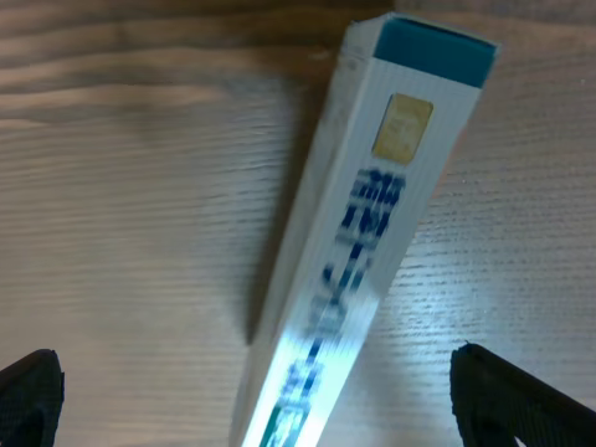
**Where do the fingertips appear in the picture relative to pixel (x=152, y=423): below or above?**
Above.

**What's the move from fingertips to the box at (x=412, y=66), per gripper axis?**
Right: 3 cm / up: 7 cm / forward: 0 cm.

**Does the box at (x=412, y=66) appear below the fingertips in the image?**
No.

